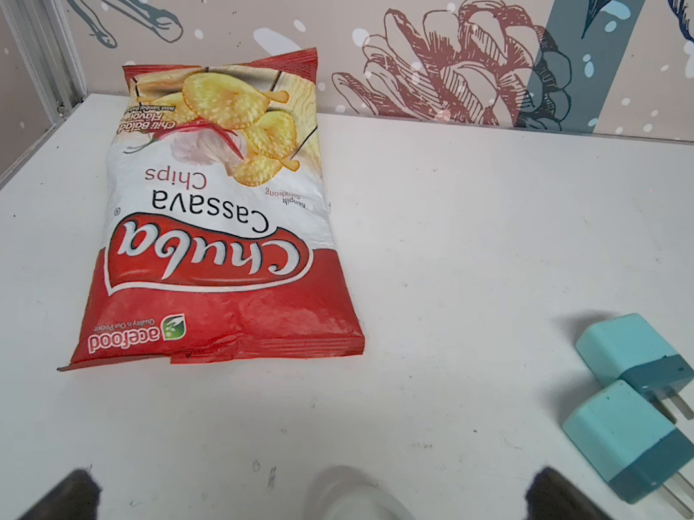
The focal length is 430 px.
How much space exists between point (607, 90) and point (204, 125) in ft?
1.444

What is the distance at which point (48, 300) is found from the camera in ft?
0.961

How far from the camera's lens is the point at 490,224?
38.2 centimetres

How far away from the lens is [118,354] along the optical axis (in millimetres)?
258

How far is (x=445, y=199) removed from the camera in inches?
15.74

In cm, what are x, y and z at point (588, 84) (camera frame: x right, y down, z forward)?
(26.2, -18.2, 49.6)

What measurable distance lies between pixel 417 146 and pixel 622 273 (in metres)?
0.207

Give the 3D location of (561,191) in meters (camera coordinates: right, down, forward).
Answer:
(0.196, -0.061, 0.420)

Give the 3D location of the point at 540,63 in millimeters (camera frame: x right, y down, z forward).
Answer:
(207, -200, 483)

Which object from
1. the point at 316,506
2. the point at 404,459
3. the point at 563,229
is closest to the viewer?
the point at 316,506

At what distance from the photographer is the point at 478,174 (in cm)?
42.7

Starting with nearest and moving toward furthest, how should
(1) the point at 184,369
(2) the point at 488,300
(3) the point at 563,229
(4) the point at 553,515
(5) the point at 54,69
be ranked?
(4) the point at 553,515 < (1) the point at 184,369 < (2) the point at 488,300 < (3) the point at 563,229 < (5) the point at 54,69

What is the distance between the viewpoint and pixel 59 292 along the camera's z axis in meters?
0.298

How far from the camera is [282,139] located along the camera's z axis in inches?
13.85

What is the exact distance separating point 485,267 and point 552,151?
0.615 feet

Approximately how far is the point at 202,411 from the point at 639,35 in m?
0.528

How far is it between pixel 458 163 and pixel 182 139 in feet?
0.864

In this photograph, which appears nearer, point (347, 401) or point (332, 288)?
point (347, 401)

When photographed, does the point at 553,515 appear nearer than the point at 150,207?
Yes

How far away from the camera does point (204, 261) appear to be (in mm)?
275

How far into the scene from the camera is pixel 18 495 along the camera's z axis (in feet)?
0.707

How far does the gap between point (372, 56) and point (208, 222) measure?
0.974ft

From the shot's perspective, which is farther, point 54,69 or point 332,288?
point 54,69
